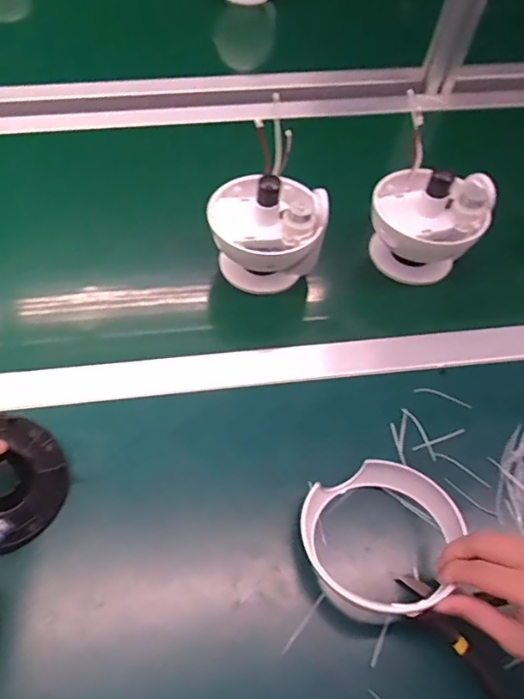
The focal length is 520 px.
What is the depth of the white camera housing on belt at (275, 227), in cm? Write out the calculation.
Edge pixels: (206, 217), (329, 217)
Physical span ≈ 13.0 cm
Span in the image = 329 − 206 = 123 px
Distance = focal length × physical span ÷ span in the image = 520 × 13.0 ÷ 123 = 55.0 cm
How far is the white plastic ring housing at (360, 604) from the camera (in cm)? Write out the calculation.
Edge pixels: (300, 533), (467, 533)
Physical span ≈ 12.8 cm
Span in the image = 467 − 300 = 167 px
Distance = focal length × physical span ÷ span in the image = 520 × 12.8 ÷ 167 = 39.9 cm
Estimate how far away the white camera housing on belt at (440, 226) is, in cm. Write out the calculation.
Edge pixels: (370, 218), (492, 218)
Physical span ≈ 13.2 cm
Span in the image = 492 − 370 = 122 px
Distance = focal length × physical span ÷ span in the image = 520 × 13.2 ÷ 122 = 56.3 cm
